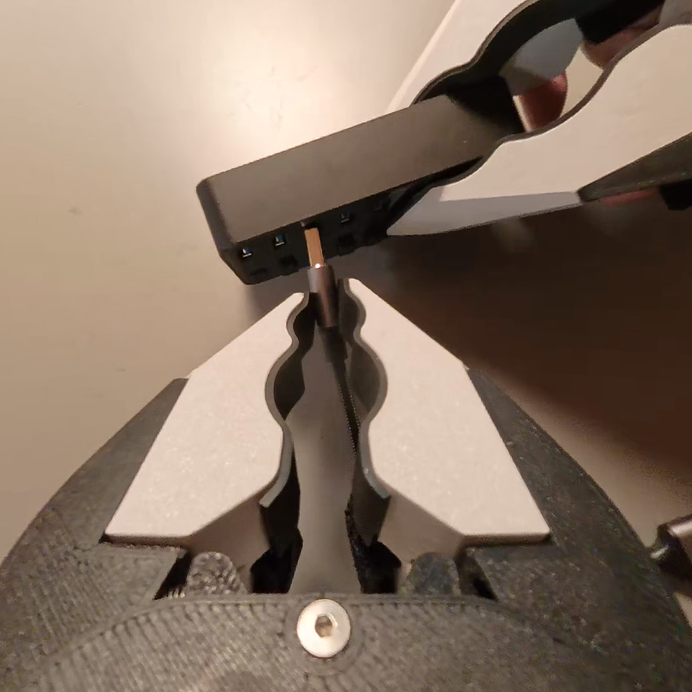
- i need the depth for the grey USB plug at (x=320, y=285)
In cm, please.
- I'd say 14.0 cm.
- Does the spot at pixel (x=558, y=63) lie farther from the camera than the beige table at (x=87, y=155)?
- No.
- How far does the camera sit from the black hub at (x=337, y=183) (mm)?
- 137 mm or so.
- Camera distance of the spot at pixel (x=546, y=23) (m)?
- I'd estimate 0.127 m.
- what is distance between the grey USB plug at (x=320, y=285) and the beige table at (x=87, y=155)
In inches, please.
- Estimated: 6.3 in.
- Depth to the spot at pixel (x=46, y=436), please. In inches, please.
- Estimated at 7.1 in.
